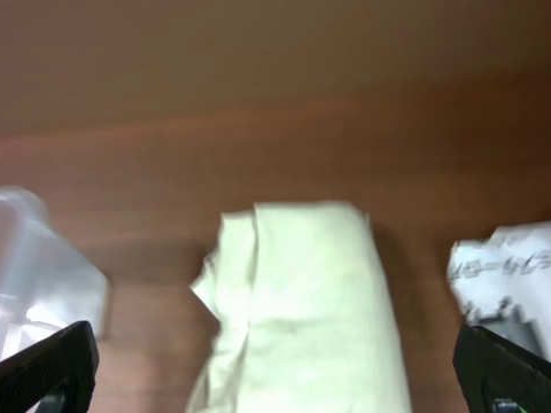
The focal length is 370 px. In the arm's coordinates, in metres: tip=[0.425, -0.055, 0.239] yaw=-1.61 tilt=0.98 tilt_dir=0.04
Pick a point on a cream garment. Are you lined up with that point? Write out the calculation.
Cream garment: pixel (292, 288)
Where the gripper would land, going straight down: (312, 395)
Offset right in the image ≈ -0.014 m
Offset up in the image ≈ 0.076 m
Image right, in the arm's axes = (cos(yaw), sin(yaw)) = (cos(-1.61), sin(-1.61)) = (-0.039, -0.999)
Image up, in the arm's axes = (-sin(yaw), cos(yaw)) = (0.999, -0.039)
Move = offset right × image right + offset up × image up = -0.014 × (-0.039, -0.999) + 0.076 × (0.999, -0.039) = (0.076, 0.011) m
Goal = tip + move = (0.425, -0.055) + (0.076, 0.011) = (0.501, -0.044) m
Length of the move = √(0.076² + 0.011²) = 0.077 m
Lined up (within 0.02 m)? 0.077 ≥ 0.02, so no
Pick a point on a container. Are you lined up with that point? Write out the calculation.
Container: pixel (10, 285)
Where the gripper would land, going straight down: (312, 395)
Offset right in the image ≈ -0.197 m
Offset up in the image ≈ 0.060 m
Image right, in the arm's axes = (cos(yaw), sin(yaw)) = (cos(-1.61), sin(-1.61)) = (-0.039, -0.999)
Image up, in the arm's axes = (-sin(yaw), cos(yaw)) = (0.999, -0.039)
Move = offset right × image right + offset up × image up = -0.197 × (-0.039, -0.999) + 0.060 × (0.999, -0.039) = (0.068, 0.194) m
Goal = tip + move = (0.425, -0.055) + (0.068, 0.194) = (0.493, 0.139) m
Length of the move = √(0.068² + 0.194²) = 0.206 m
Lined up (within 0.02 m)? 0.206 ≥ 0.02, so no
